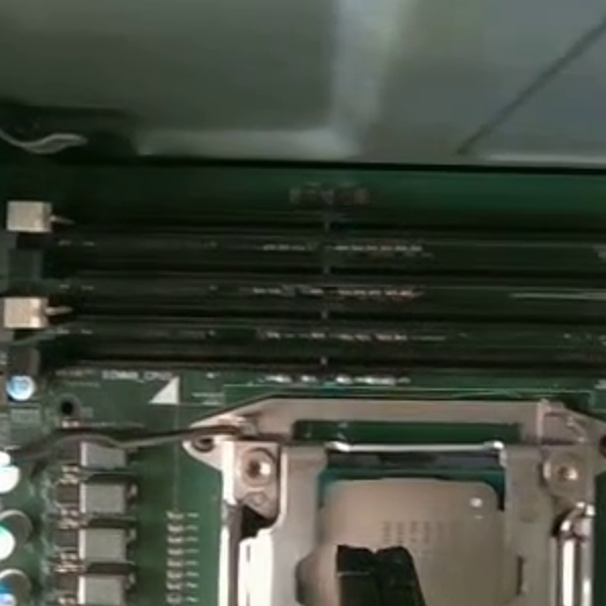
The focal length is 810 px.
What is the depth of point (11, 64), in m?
0.126
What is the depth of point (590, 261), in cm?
18.4
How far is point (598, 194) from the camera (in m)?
0.187
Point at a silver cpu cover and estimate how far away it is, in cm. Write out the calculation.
Location: (505, 552)
Endpoints: (225, 505), (591, 539)
Size in the image = √((591 − 225)² + (539 − 505)²) = 368 px
Real size ≈ 8.3 cm
Distance = focal length × real size / size in the image = 810 × 8.3 / 368 = 18.3 cm
